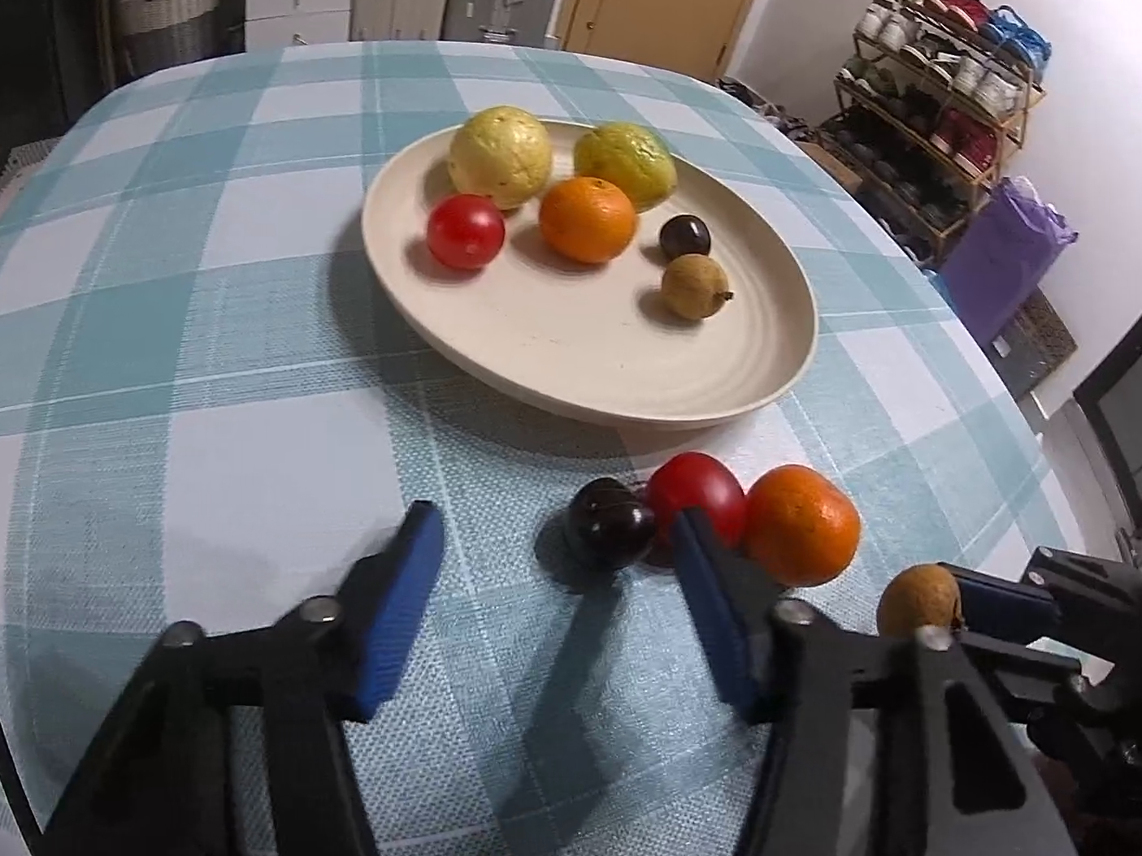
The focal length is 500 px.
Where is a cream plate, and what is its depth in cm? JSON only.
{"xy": [568, 338], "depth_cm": 18.4}
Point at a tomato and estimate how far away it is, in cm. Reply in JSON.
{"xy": [464, 227], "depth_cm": 17.4}
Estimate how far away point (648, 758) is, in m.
0.104
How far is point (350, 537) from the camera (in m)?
0.124
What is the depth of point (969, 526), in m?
0.182
